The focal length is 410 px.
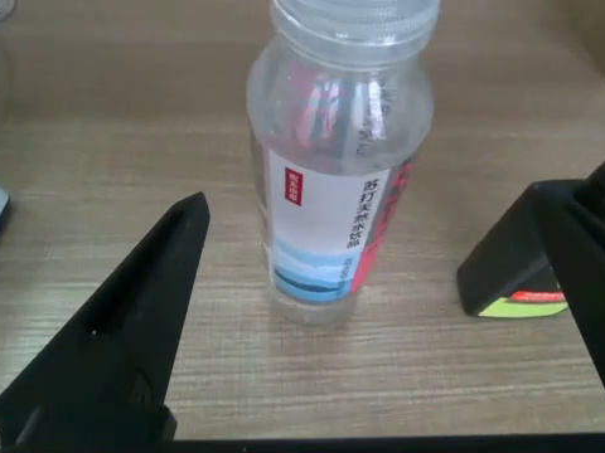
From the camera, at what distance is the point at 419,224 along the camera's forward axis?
29.3 cm

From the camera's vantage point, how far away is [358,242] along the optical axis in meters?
0.16

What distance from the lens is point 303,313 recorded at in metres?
0.24

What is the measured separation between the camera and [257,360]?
249 millimetres

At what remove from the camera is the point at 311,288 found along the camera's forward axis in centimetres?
19.7

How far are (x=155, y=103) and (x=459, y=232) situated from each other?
0.26 m

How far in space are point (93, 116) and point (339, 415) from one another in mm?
285

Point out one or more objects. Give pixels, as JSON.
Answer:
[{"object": "clear bottle", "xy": [337, 189]}]

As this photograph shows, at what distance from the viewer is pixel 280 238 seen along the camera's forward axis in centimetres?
16.7

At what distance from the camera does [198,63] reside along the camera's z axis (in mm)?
368

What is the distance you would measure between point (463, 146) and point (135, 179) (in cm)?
25.5

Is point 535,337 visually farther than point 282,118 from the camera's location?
Yes

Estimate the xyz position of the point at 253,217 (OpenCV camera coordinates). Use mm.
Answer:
(-33, -7, 292)

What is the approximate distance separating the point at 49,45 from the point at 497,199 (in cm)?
39.7

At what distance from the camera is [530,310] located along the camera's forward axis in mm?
242

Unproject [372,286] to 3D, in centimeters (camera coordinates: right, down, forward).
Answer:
(4.7, 4.0, 27.1)

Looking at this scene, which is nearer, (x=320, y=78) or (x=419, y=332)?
(x=320, y=78)
